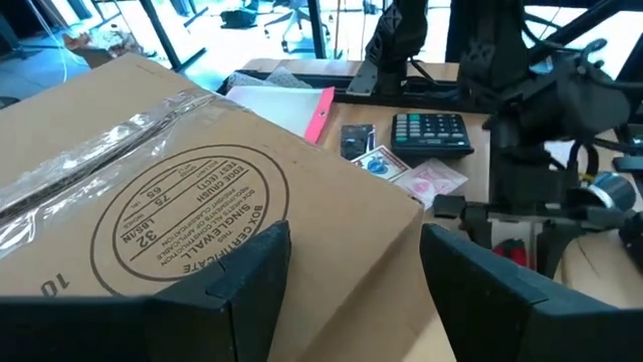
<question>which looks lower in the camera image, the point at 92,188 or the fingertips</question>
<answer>the fingertips</answer>
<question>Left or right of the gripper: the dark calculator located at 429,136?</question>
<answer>right</answer>
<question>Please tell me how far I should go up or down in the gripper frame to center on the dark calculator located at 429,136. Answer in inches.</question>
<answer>down 1.9</answer>
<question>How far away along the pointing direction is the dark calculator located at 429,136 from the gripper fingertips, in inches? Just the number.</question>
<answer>16.2</answer>
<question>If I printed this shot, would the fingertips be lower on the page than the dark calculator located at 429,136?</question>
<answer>yes</answer>
